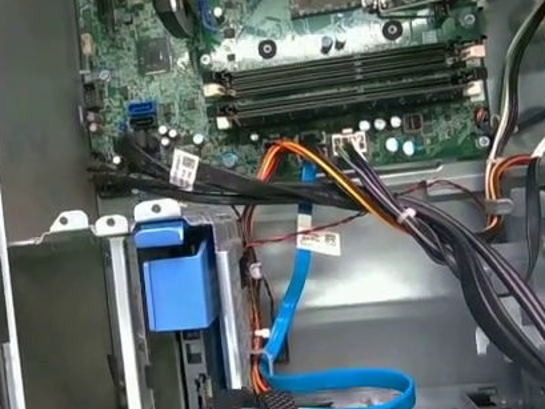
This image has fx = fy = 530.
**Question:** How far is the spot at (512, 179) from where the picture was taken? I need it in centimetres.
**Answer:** 29.7

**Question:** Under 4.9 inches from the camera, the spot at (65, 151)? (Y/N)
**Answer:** N

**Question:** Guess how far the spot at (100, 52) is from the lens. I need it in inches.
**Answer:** 13.2

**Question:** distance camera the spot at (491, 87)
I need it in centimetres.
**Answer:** 33.2

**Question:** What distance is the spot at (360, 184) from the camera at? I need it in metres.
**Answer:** 0.281

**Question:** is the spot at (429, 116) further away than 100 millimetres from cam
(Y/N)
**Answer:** Y

